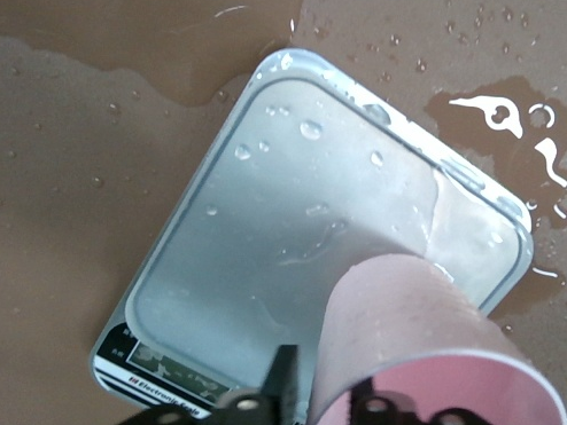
1. Determine the left-right offset of the pink cup near (402, 328) from the fingertips. (Unit: millimeters) Use signs: + is right.
25
2. In the gripper's own coordinates, how far up or down is the pink cup near (402, 328) from its approach axis? (Unit: millimeters) Count up as positive.
34
